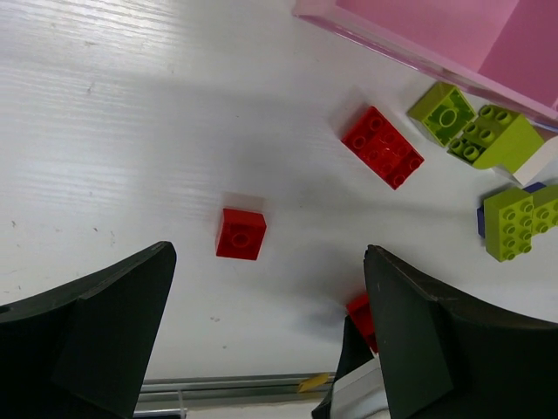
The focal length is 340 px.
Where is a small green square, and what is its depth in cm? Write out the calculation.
Pixel: (442, 113)
Edge pixels: (425, 94), (460, 130)
Apparent size = sqrt((460 - 425)^2 + (130 - 94)^2) = 50 px
Real size: about 3.7 cm
Distance from the camera = focal length * real size / apparent size = 340 * 3.7 / 50 = 25.2 cm
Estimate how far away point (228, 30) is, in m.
0.204
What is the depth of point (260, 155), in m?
0.247
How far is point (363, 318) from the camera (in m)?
0.335
